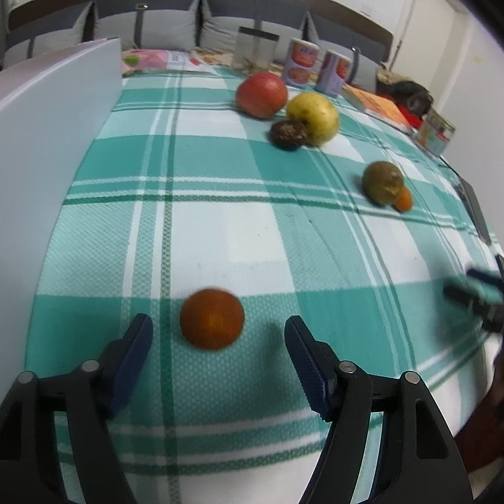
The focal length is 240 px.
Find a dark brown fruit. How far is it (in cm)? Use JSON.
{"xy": [288, 135], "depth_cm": 22.3}
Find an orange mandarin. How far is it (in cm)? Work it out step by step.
Location: (211, 319)
Opposite edges: (179, 313), (244, 324)
Span in the image = sqrt((244 - 179)^2 + (324 - 313)^2) = 66 px
Physical span: about 3.2 cm
Depth = focal length * physical span / span in the image = 240 * 3.2 / 66 = 11.6 cm
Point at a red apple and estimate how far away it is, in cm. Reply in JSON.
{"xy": [261, 94], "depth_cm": 23.7}
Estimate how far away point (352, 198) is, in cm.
20.9
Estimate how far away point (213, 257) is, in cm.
15.2
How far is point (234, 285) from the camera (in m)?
0.143
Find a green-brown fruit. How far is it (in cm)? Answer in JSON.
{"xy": [382, 182], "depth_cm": 19.1}
